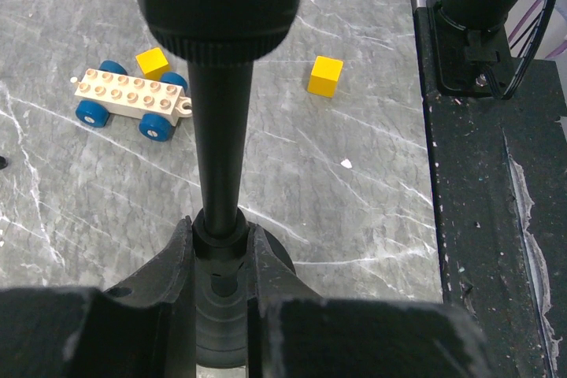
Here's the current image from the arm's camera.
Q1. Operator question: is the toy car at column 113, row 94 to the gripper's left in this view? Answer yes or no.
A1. Yes

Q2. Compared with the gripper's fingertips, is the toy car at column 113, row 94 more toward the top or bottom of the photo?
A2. Top

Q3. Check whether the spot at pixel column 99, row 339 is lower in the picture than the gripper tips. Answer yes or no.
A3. Yes

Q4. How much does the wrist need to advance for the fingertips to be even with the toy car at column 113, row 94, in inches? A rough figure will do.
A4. 7

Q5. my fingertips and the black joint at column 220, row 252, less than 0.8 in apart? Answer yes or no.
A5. No

